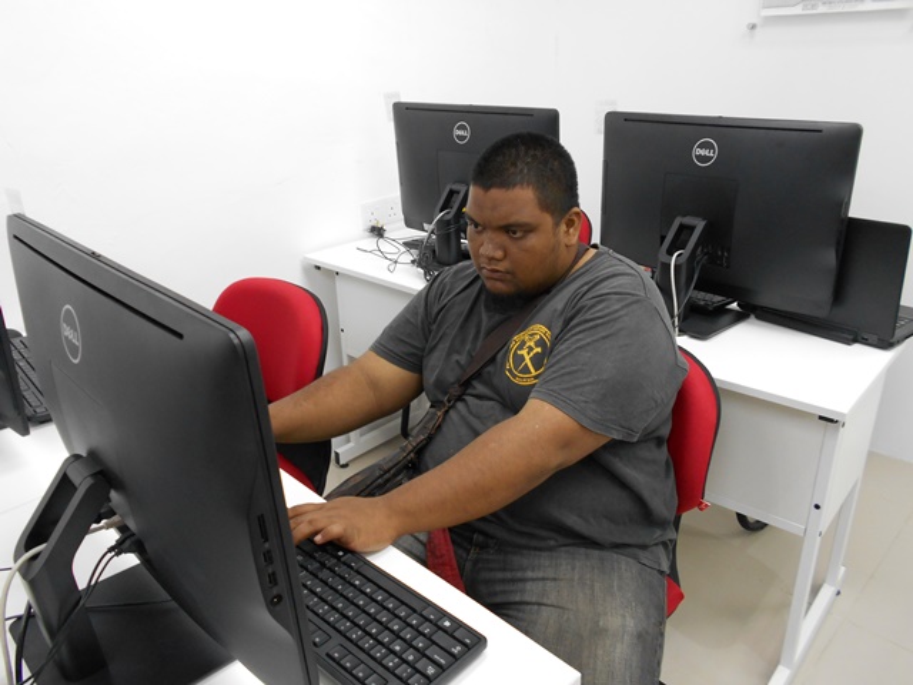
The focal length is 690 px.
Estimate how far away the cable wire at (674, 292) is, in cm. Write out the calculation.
Opposite edges: (681, 249), (675, 335)
Actual size ~ 18.2 cm
Size in pixels = sqrt((681 - 675)**2 + (335 - 249)**2) = 86 px
Distance = focal length * actual size / size in pixels = 690 * 18.2 / 86 = 146.0 cm
